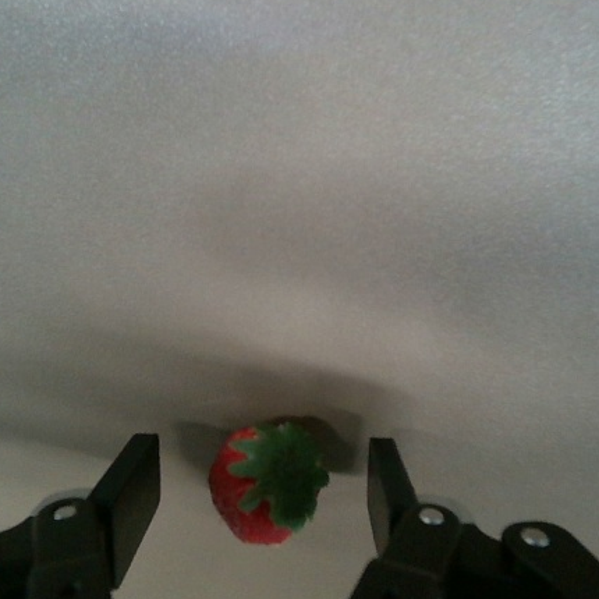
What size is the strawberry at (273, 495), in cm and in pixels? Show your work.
Real size ≈ 3.1 cm
Edges: (248, 428), (289, 537)
Size in pixels = √((289 - 248)² + (537 - 428)²) = 116 px
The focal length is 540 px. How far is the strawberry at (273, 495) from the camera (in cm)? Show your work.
Distance from the camera = focal length × real size / size in pixels = 540 × 3.1 / 116 = 14.4 cm
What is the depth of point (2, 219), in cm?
14.2
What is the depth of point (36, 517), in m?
0.113
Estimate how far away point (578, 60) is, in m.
0.122
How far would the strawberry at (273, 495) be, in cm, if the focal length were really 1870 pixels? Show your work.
Distance from the camera = focal length × real size / size in pixels = 1870 × 3.1 / 116 = 50.0 cm
